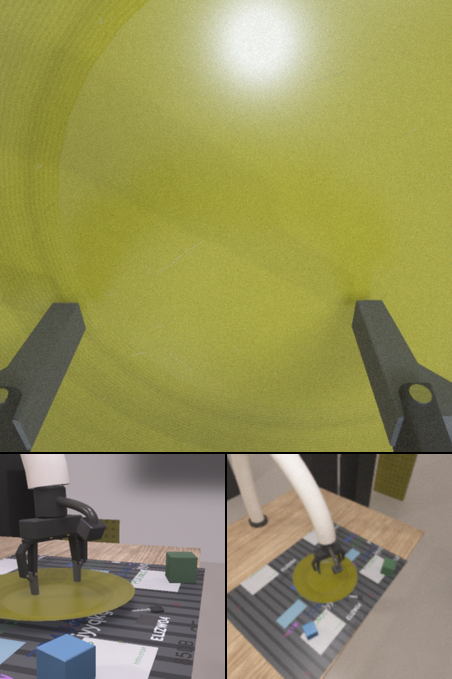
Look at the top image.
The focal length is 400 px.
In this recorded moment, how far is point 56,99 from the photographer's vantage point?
9.6cm

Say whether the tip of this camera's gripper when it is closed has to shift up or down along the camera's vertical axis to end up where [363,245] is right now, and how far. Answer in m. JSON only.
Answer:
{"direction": "up", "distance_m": 0.021}

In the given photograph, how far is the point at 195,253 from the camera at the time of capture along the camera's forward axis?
11.6 centimetres

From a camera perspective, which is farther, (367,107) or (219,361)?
(219,361)

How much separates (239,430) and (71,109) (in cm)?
12.1

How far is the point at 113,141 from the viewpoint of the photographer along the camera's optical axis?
102 mm

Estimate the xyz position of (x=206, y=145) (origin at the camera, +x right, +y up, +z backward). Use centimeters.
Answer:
(-0.5, 2.0, -10.1)

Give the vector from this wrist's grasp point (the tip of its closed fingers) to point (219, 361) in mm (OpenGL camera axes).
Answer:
(0, -20, -17)

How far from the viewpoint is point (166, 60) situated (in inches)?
3.62

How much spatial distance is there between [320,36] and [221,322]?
0.280 feet

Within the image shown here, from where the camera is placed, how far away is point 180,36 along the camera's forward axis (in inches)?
3.52

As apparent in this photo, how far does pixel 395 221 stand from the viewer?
4.23 inches

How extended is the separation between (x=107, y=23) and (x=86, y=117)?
0.073ft

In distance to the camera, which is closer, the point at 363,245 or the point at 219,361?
the point at 363,245

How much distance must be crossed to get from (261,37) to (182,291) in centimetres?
7.3

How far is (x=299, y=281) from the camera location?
11.8cm

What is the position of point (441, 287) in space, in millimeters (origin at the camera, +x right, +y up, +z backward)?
(64, -18, -117)

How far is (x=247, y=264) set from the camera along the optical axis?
0.117 meters

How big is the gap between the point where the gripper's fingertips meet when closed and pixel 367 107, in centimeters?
7.0

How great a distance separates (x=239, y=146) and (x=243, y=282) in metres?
0.042

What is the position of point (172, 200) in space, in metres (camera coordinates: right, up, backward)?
(-0.014, 0.007, -0.108)

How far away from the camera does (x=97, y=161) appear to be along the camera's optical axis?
4.11 inches
